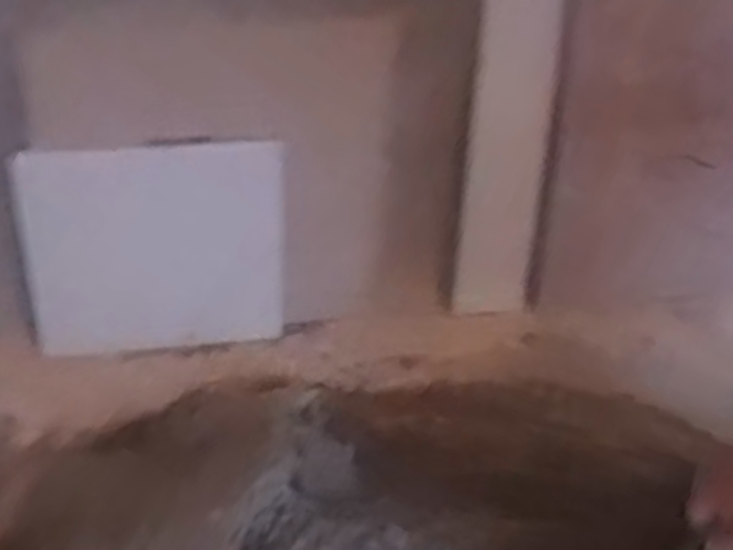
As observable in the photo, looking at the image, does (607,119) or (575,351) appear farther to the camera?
(575,351)

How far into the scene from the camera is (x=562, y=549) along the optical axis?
1024mm

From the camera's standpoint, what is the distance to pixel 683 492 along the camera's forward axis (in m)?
1.075

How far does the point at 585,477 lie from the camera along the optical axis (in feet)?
3.603

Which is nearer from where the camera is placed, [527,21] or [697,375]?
[527,21]

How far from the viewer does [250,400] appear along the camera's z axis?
1181 millimetres

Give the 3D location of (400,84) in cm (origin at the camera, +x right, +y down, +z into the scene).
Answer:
(3.8, -21.4, 112.1)

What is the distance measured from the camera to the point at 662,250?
1247 millimetres

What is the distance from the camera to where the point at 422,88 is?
1.132 metres

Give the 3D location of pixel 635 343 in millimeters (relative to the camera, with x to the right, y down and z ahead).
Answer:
(337, 85, 1255)

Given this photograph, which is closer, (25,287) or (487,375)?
(25,287)

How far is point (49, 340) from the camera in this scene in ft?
3.653

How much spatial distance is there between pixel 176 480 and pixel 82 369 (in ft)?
0.678

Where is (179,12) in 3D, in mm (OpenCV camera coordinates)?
(-189, -265, 1010)

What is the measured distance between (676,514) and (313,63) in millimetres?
617

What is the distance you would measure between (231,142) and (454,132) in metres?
0.265

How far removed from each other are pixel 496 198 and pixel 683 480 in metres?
0.394

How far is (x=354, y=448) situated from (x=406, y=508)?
92 mm

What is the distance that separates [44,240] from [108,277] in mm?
82

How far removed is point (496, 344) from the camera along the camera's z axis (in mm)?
1241

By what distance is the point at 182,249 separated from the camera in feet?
3.721
